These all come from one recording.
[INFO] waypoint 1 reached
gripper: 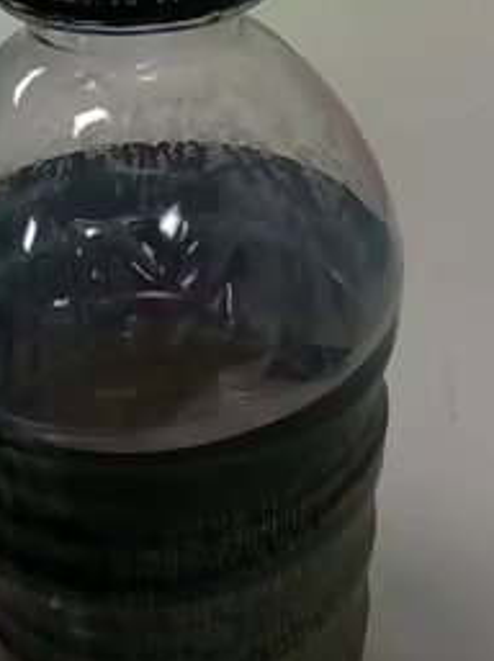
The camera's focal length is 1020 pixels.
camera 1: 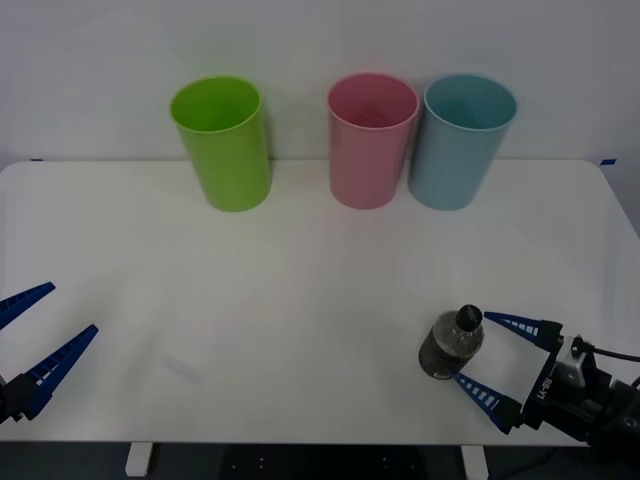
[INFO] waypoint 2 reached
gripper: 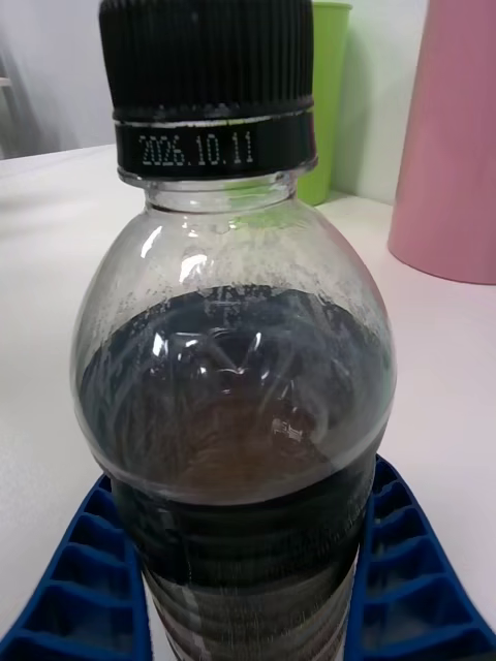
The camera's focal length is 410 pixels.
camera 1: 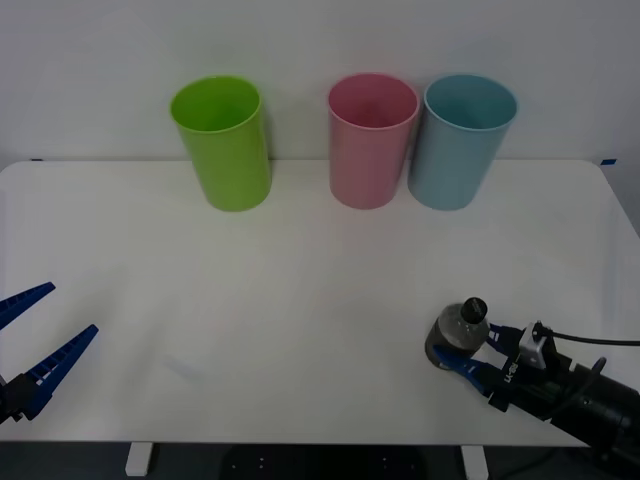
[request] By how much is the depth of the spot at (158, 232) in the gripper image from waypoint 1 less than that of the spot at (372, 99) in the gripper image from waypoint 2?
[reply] 41.3 cm
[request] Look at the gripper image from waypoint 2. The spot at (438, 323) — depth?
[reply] Approx. 31.7 cm
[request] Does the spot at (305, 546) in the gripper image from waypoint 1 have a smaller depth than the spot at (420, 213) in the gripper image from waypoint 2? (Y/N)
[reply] Y
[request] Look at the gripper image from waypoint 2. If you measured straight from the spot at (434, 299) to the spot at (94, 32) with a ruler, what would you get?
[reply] Approx. 111.4 cm
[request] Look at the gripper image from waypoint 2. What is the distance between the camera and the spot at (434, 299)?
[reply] Approx. 34.8 cm
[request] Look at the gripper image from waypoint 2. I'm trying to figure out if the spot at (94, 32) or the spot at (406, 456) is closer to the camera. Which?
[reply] The spot at (406, 456)
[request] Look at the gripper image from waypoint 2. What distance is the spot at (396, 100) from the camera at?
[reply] Approx. 50.3 cm
